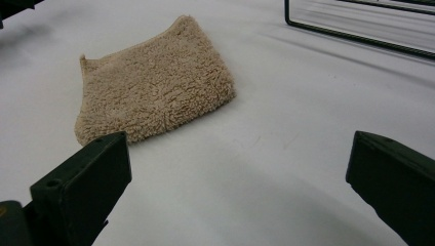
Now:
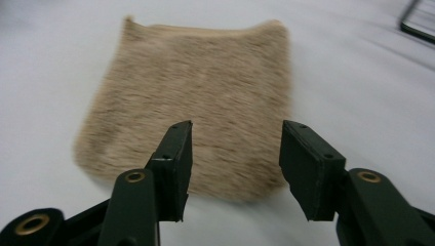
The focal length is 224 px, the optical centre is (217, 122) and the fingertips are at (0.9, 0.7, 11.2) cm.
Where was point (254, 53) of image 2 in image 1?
[178, 38]
